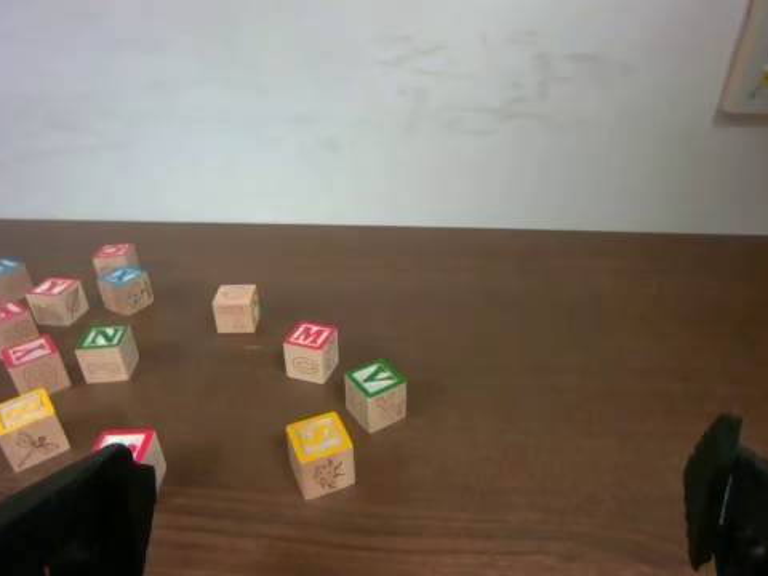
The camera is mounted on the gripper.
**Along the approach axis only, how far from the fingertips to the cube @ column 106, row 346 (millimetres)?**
243 millimetres

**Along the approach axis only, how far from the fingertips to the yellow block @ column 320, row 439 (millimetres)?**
159 millimetres

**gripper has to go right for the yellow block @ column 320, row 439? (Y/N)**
N

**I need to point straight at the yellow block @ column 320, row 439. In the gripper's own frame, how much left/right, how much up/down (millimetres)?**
Left by 41 millimetres and down by 129 millimetres

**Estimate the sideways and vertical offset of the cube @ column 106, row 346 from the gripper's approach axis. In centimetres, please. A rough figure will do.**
Left by 21 centimetres and down by 12 centimetres

